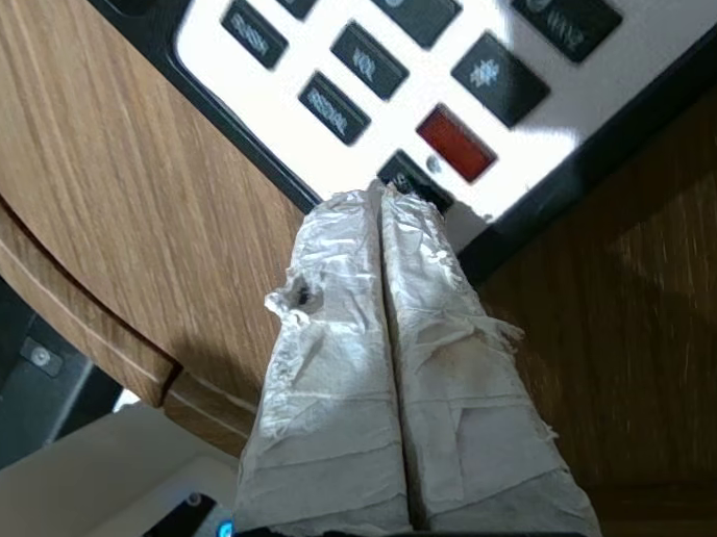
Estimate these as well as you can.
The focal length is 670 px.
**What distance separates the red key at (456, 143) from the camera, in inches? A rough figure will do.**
5 inches

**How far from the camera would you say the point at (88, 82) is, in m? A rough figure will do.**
0.19 metres

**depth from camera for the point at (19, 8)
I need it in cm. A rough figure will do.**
19 centimetres

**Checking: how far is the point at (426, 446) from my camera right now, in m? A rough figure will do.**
0.08 metres

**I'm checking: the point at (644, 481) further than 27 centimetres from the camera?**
No

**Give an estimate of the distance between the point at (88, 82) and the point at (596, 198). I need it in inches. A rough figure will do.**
6 inches

